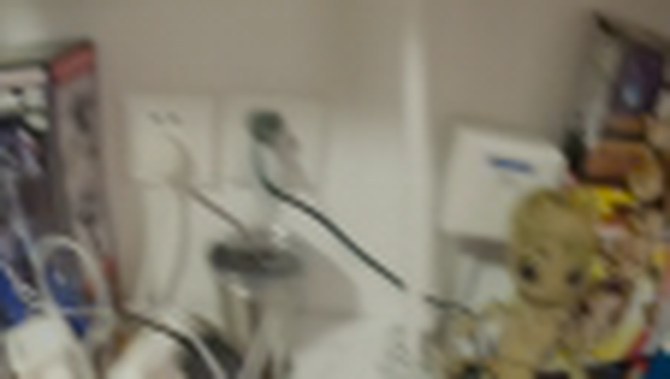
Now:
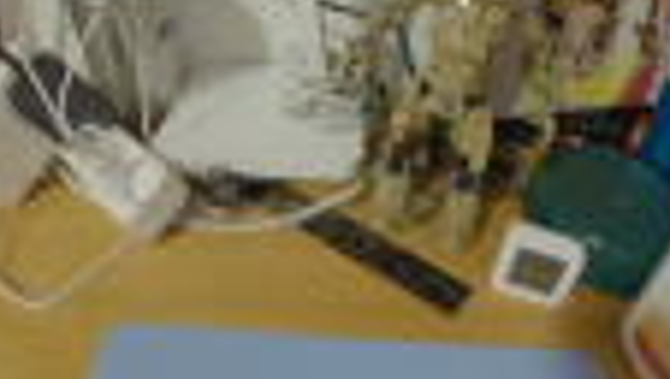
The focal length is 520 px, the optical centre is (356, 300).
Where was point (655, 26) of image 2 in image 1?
[657, 303]
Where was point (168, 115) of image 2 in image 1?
[293, 373]
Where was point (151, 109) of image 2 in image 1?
[281, 369]
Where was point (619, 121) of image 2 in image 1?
[622, 366]
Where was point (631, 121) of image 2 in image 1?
[630, 364]
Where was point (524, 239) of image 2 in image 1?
out of view
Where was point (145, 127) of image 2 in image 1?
out of view
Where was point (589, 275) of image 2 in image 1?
out of view
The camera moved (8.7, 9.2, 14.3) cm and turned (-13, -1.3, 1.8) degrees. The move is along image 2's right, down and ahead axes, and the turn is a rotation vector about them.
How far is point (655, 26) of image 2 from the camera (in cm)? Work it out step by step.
Same point in image 1: (657, 303)
Lens distortion: too large to triangulate
Depth ≈ 28.9 cm
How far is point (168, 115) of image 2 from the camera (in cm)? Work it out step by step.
Same point in image 1: (293, 373)
Lens distortion: too large to triangulate
Depth ≈ 34.2 cm
